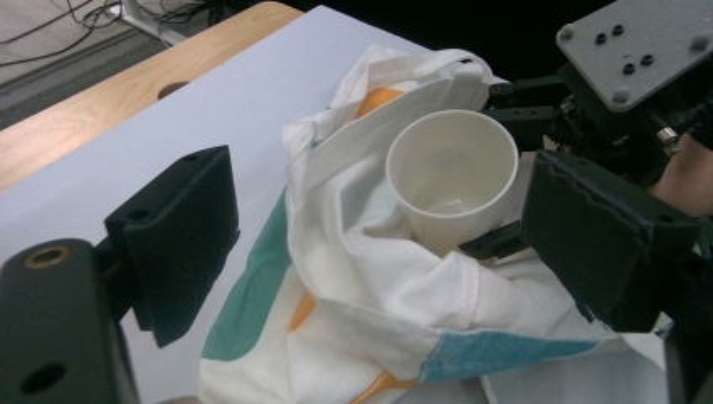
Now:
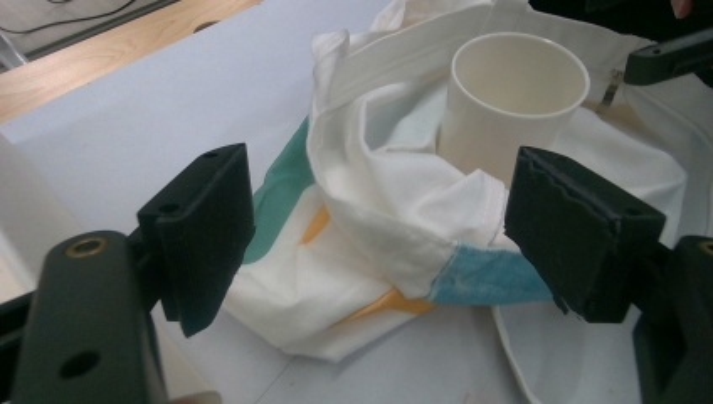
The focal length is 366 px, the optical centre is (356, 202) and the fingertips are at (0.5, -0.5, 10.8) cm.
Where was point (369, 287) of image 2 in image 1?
[361, 371]
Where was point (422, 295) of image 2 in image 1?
[413, 377]
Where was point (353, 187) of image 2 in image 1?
[337, 280]
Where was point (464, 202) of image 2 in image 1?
[443, 287]
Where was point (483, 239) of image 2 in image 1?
[464, 322]
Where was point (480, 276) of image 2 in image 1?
[464, 357]
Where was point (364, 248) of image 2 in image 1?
[352, 335]
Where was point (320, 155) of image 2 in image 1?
[300, 244]
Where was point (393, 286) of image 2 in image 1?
[385, 370]
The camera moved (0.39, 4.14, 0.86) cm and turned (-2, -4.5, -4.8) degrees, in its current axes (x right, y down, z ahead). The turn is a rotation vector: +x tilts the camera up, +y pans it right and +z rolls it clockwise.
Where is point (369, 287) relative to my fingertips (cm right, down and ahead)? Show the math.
Match in image 1: (361, 371)
Lens distortion: small
Corrected for the turn = (361, 371) rotated by (2, 4.5, 4.8) degrees = (376, 357)
Parallax in y = 357 - 287 = 70 px
Pixels from centre = 357 - 202 = 155 px
Depth = (focal length × move down - pixels from centre × move ahead) / parallax = (366 × 4.14 - 155 × 0.86) / 70 = (1515.24 - 133.3) / 70 = 1381.94 / 70 = 19.7 cm
Right of the camera = (x - centre x) × depth / focal length = (369 - 356) × 19.7 / 366 = 0.7 cm
Down from the camera = (y - centre y) × depth / focal length = (287 - 202) × 19.7 / 366 = 4.6 cm
From the fingertips = (right, down, depth) - fingertips = (0.7, 4.6, 19.7) - (0.5, -0.5, 10.8) = (0.2, 5.1, 8.9) cm
Between the fingers? no
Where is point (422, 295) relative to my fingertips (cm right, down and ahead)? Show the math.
Match in image 1: (413, 377)
Lens distortion: small
Corrected for the turn = (413, 377) rotated by (2, 4.5, 4.8) degrees = (427, 369)
Parallax in y = 369 - 295 = 74 px
Pixels from centre = 369 - 202 = 167 px
Depth = (focal length × move down - pixels from centre × move ahead) / parallax = (366 × 4.14 - 167 × 0.86) / 74 = (1515.24 - 143.62) / 74 = 1371.62 / 74 = 18.5 cm
Right of the camera = (x - centre x) × depth / focal length = (422 - 356) × 18.5 / 366 = 3.3 cm
Down from the camera = (y - centre y) × depth / focal length = (295 - 202) × 18.5 / 366 = 4.7 cm
From the fingertips = (right, down, depth) - fingertips = (3.3, 4.7, 18.5) - (0.5, -0.5, 10.8) = (2.8, 5.2, 7.7) cm
Between the fingers? no
